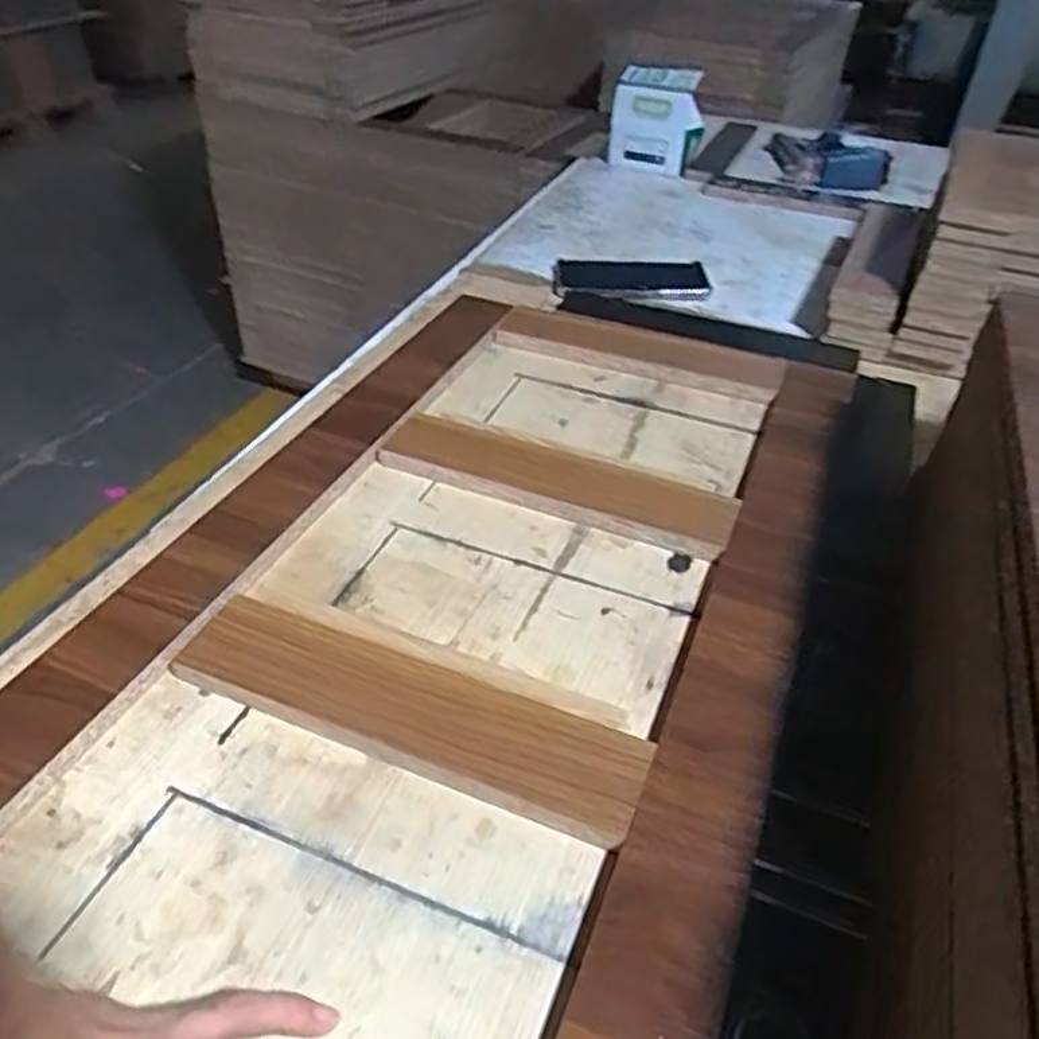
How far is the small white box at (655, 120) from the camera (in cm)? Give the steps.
Endpoints: (657, 65), (657, 173)
Actual size ≈ 15.6 cm
Size in the image = 173 − 65 = 108 px
Focal length ≈ 840 px
Distance = focal length × actual size / size in the image = 840 × 15.6 / 108 = 121.3 cm
